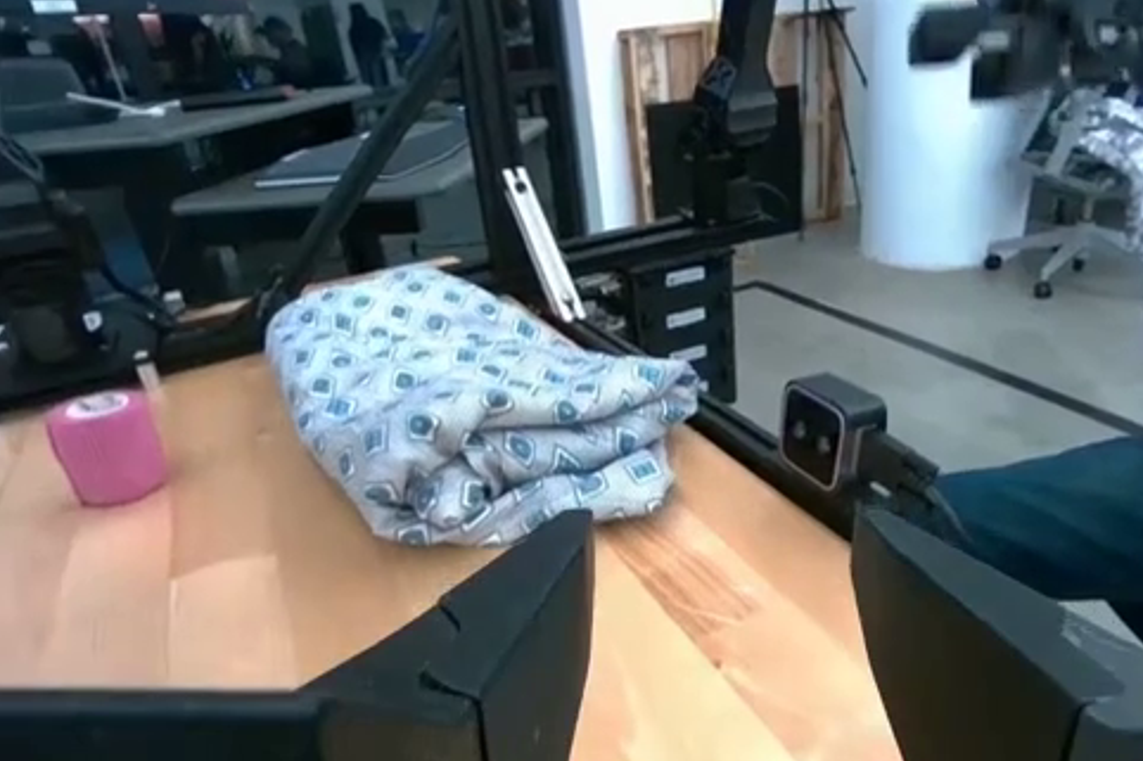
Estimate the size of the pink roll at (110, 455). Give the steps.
True span ≈ 6.2 cm
Opposite edges: (91, 396), (126, 502)
Apparent span = √((126 - 91)² + (502 - 396)²) = 112 px
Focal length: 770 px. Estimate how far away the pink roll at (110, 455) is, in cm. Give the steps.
Distance from the camera = focal length × true span / apparent span = 770 × 6.2 / 112 = 42.6 cm
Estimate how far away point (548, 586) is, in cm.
7.9
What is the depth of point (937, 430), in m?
1.98
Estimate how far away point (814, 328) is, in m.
2.68
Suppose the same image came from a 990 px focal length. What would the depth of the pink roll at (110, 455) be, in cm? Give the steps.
Distance from the camera = focal length × true span / apparent span = 990 × 6.2 / 112 = 54.8 cm
